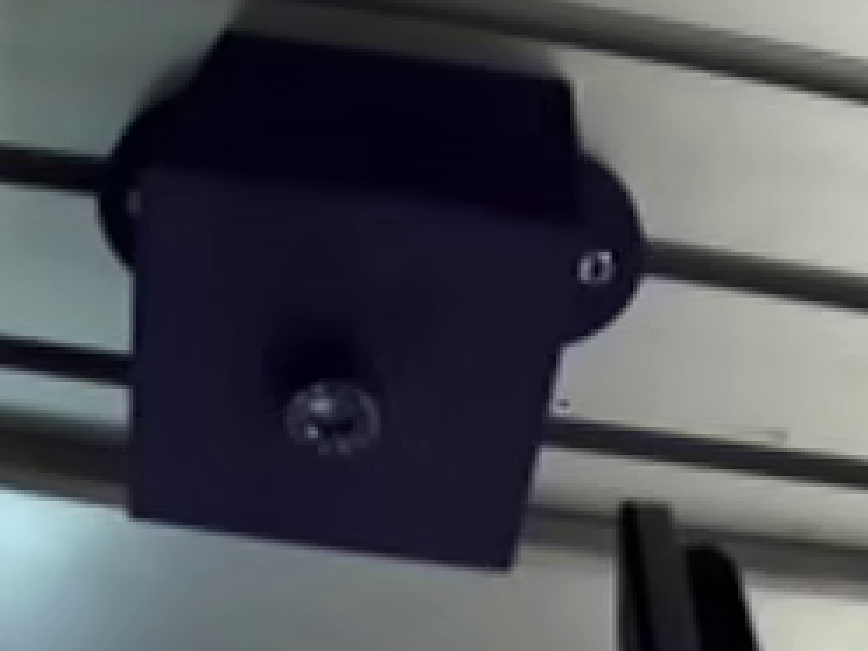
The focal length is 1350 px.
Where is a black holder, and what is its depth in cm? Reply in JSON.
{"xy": [365, 222], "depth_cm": 21.6}
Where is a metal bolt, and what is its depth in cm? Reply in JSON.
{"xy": [334, 407], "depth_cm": 22.9}
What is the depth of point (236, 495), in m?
0.24
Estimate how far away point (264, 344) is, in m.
0.23
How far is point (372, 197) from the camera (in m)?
0.21
